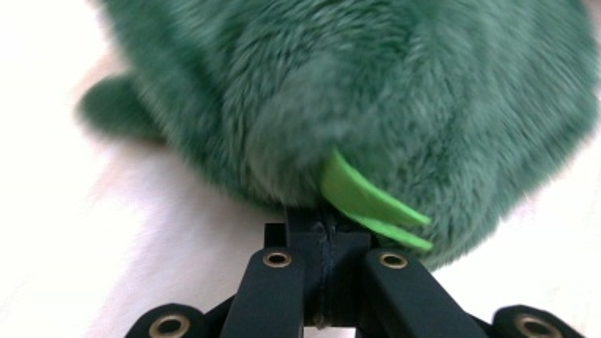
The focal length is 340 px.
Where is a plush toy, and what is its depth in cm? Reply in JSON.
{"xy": [359, 90], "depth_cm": 7.2}
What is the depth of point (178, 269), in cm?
10.8
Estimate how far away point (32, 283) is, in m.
0.102
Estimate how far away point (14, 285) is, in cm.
10.1
